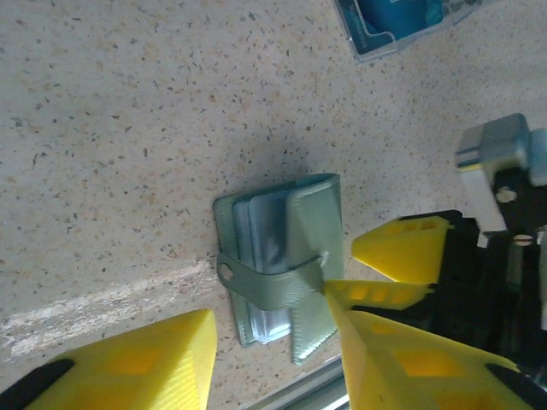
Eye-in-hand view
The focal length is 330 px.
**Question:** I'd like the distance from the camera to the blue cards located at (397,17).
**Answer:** approximately 0.203 m

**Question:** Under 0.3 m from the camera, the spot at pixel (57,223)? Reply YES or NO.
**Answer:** YES

